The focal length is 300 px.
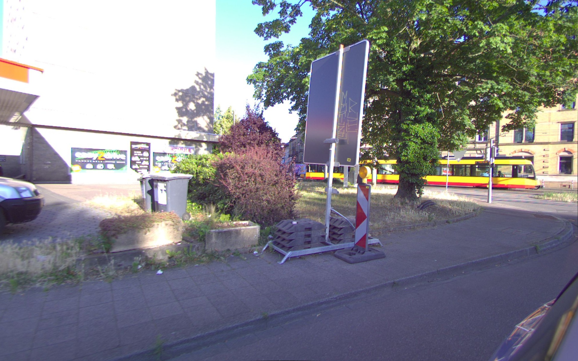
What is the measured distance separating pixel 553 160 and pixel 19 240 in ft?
148

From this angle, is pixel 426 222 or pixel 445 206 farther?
pixel 445 206

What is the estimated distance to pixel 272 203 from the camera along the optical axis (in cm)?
659

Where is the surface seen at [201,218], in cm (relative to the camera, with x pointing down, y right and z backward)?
(93, -196, -703)

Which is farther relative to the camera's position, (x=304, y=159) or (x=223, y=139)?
(x=223, y=139)

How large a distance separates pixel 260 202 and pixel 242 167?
0.93 m

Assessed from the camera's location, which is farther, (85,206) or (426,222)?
(85,206)

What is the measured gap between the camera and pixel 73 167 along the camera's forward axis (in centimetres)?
1970

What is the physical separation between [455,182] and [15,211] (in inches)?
1422

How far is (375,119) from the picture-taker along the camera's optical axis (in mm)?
16640

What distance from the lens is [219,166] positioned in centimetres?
682

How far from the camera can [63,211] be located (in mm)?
7678

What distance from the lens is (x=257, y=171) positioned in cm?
607

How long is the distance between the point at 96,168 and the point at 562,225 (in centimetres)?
2441

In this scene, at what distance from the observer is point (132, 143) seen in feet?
72.9

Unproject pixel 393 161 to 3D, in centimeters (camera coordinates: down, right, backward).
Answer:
(-52, 393, -1085)

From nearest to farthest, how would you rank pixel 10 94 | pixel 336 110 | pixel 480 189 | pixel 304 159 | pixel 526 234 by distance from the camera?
1. pixel 336 110
2. pixel 304 159
3. pixel 526 234
4. pixel 10 94
5. pixel 480 189

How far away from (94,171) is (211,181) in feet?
55.6

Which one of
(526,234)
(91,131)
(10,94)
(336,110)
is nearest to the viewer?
(336,110)

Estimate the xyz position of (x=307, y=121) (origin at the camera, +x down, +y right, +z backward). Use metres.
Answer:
(-1.08, 0.46, -6.05)

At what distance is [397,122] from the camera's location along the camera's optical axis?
11.3 m

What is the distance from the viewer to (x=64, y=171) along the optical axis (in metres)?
19.4

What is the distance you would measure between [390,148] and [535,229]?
9.45m
